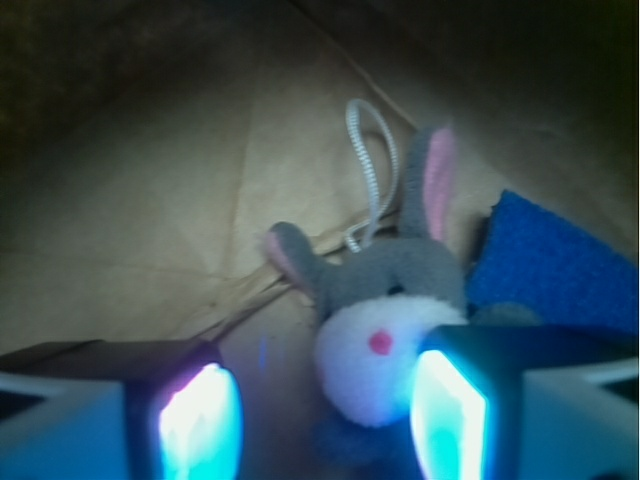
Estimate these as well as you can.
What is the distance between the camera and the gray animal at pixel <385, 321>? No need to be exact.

The estimated depth of the gray animal at pixel <385, 321> from the camera is 75 mm.

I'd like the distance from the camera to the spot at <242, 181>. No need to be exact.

The estimated depth of the spot at <242, 181> from the camera is 103 mm.

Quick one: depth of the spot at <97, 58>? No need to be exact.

Along the camera's viewing axis, the spot at <97, 58> is 104 mm out.

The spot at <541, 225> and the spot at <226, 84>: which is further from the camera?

Of the pair the spot at <541, 225> and the spot at <226, 84>, the one farther out is the spot at <226, 84>.

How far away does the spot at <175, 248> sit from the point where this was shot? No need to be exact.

In camera coordinates, the spot at <175, 248> has a depth of 100 mm.

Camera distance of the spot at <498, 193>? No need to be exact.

The estimated depth of the spot at <498, 193> from the camera is 91 mm.

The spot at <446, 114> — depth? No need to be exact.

From where the picture was taken, the spot at <446, 114> is about 96 mm away.

